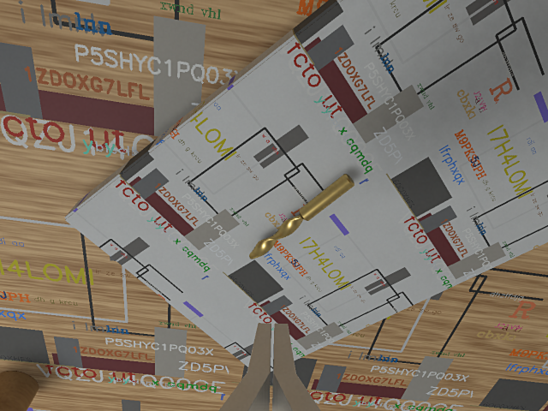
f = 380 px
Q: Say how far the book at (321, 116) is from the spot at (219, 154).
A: 0.048 m.
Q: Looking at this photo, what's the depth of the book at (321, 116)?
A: 0.162 m.
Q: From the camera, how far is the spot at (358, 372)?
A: 0.281 m.
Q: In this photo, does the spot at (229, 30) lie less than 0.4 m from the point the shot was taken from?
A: Yes.
